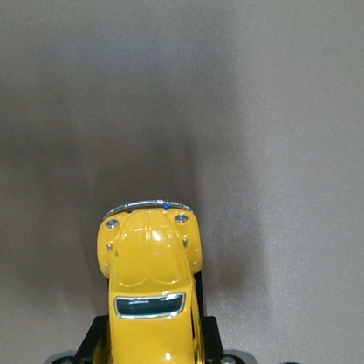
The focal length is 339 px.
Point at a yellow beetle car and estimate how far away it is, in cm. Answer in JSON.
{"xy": [151, 299], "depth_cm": 12.6}
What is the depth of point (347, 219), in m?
0.161
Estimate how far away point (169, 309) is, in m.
0.126
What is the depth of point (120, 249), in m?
0.130
